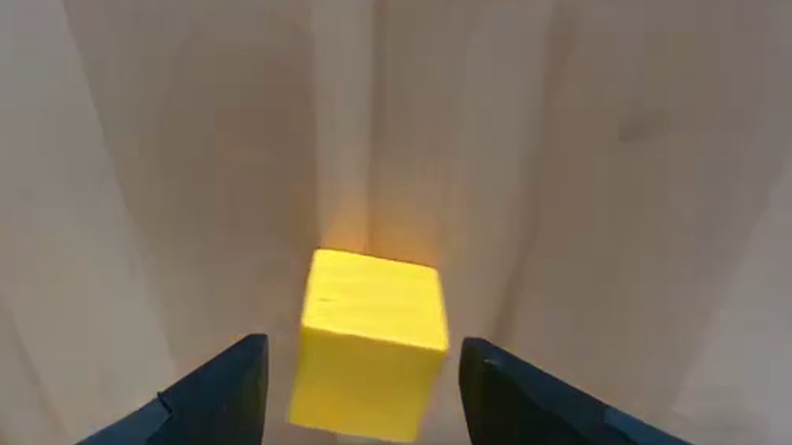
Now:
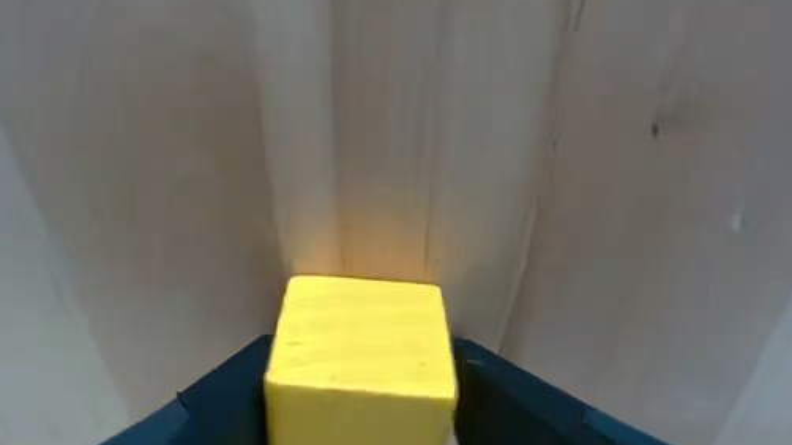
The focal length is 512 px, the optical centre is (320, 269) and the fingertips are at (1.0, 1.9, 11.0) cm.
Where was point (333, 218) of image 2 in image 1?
[364, 202]
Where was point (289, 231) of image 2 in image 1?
[328, 209]
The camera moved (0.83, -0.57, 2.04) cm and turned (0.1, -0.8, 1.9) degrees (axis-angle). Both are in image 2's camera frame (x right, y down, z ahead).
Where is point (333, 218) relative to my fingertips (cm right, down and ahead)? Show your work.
Same point in image 1: (364, 202)
Lens distortion: small
Corrected for the turn = (364, 202) rotated by (-0.1, 0.8, -1.9) degrees = (369, 201)
Parallax in x = 369 - 333 = 36 px
Pixels from centre = 369 - 320 = 49 px
Depth = (focal length * move right - pixels from centre * move ahead) / parallax = (512 * 0.83 - 49 * 2.04) / 36 = (424.96 - 99.96) / 36 = 325 / 36 = 9.0 cm
Right of the camera = (x - centre x) * depth / focal length = (333 - 320) * 9.0 / 512 = 0.2 cm
Down from the camera = (y - centre y) * depth / focal length = (218 - 269) * 9.0 / 512 = -0.9 cm
Offset = (right, down, depth) - fingertips = (0.2, -0.9, 9.0) - (1.0, 1.9, 11.0) = (-0.8, -2.8, -2.0) cm
Between the fingers? no
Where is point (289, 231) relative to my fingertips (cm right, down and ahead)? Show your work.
Same point in image 1: (328, 209)
Lens distortion: small
Corrected for the turn = (328, 209) rotated by (-0.1, 0.8, -1.9) degrees = (333, 210)
Parallax in x = 333 - 289 = 44 px
Pixels from centre = 333 - 320 = 13 px
Depth = (focal length * move right - pixels from centre * move ahead) / parallax = (512 * 0.83 - 13 * 2.04) / 44 = (424.96 - 26.52) / 44 = 398.44 / 44 = 9.1 cm
Right of the camera = (x - centre x) * depth / focal length = (289 - 320) * 9.1 / 512 = -0.6 cm
Down from the camera = (y - centre y) * depth / focal length = (231 - 269) * 9.1 / 512 = -0.7 cm
Offset = (right, down, depth) - fingertips = (-0.6, -0.7, 9.1) - (1.0, 1.9, 11.0) = (-1.6, -2.6, -1.9) cm
Between the fingers? no
